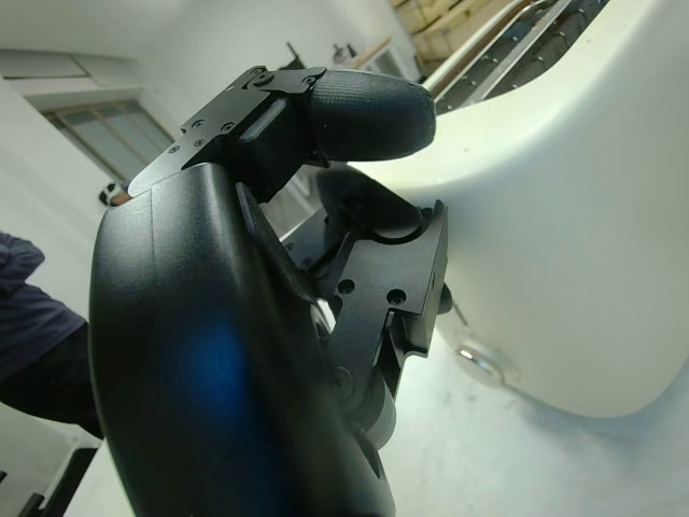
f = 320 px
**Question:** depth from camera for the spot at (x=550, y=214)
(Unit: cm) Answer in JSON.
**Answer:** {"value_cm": 8.6}

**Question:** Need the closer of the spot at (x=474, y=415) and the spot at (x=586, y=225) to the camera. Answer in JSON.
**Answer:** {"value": "spot at (x=586, y=225)"}

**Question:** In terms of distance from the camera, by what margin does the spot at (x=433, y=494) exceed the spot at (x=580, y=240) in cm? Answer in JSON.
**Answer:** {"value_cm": 8.5}

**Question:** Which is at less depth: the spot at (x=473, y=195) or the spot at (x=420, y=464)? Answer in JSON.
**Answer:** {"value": "spot at (x=473, y=195)"}

